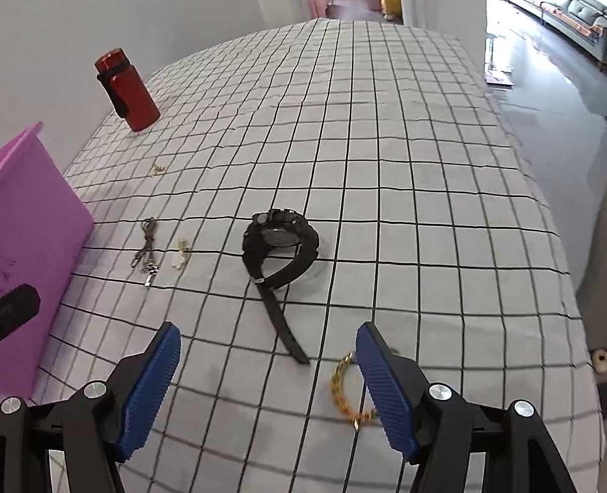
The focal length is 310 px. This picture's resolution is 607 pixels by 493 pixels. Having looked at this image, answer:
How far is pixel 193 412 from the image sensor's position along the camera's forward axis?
222mm

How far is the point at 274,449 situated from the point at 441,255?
0.22 metres

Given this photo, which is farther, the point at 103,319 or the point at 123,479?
the point at 103,319

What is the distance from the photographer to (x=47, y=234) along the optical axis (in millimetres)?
296

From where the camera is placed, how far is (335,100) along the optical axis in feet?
1.50

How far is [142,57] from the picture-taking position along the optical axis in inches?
29.51

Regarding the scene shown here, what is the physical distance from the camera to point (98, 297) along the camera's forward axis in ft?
1.02

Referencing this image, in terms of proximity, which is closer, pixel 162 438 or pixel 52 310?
pixel 162 438

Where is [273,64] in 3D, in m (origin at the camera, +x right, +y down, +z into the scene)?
(-0.056, -0.403, 0.602)

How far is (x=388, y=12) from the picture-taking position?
9.263 feet

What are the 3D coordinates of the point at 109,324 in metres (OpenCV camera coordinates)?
(-0.213, 0.087, 0.287)

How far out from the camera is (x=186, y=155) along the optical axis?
44.6 cm

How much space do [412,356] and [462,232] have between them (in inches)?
5.23

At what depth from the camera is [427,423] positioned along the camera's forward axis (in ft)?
0.22

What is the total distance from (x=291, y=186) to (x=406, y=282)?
0.17 meters

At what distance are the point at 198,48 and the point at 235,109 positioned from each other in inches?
32.73

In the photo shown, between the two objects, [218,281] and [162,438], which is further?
[218,281]

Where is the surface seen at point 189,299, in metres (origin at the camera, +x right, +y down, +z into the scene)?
(-0.111, 0.052, 0.289)

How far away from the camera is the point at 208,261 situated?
1.023ft

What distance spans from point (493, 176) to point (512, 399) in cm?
24.4

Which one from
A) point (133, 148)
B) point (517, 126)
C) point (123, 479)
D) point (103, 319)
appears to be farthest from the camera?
point (517, 126)

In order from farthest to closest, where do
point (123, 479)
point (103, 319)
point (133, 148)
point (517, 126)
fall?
1. point (517, 126)
2. point (133, 148)
3. point (103, 319)
4. point (123, 479)

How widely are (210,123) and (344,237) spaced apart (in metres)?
0.34
